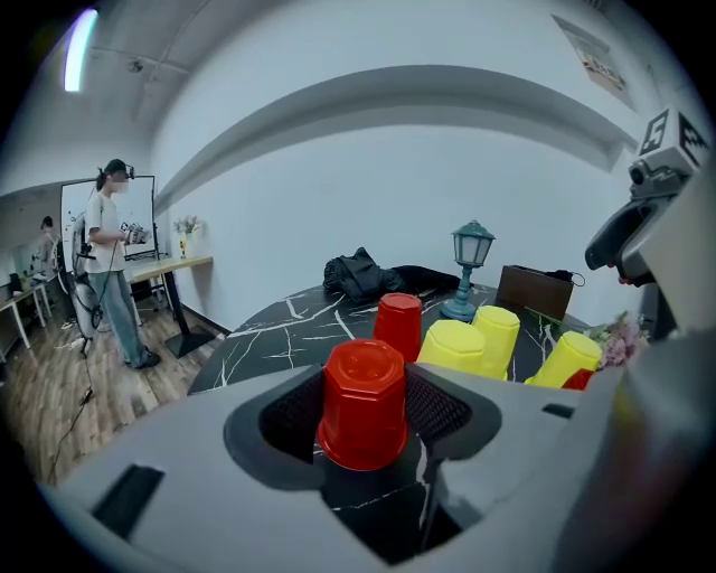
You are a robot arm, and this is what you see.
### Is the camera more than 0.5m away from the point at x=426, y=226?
Yes

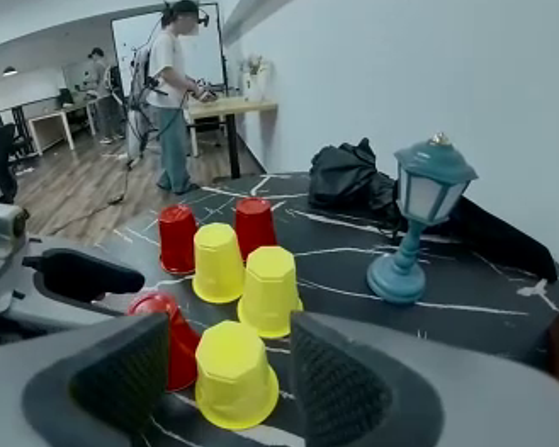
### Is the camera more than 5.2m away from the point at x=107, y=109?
No

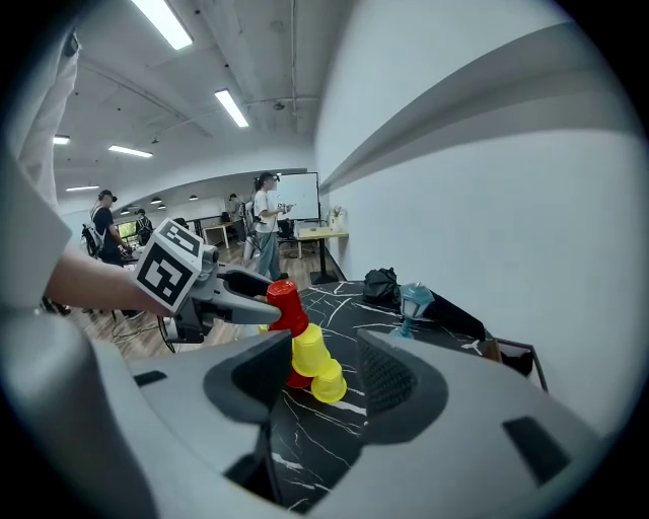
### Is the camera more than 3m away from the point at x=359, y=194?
No

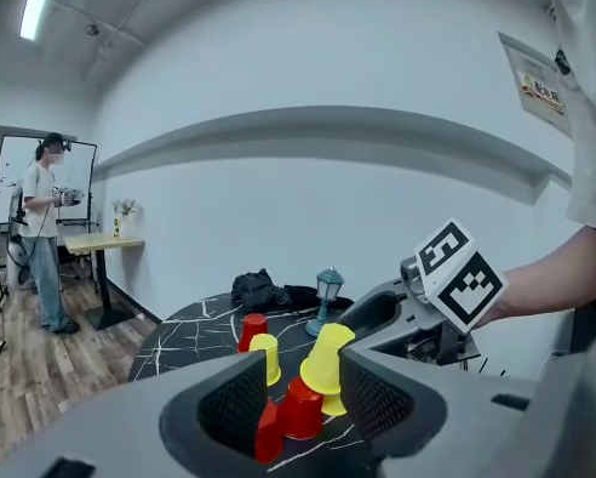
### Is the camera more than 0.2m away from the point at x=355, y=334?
Yes

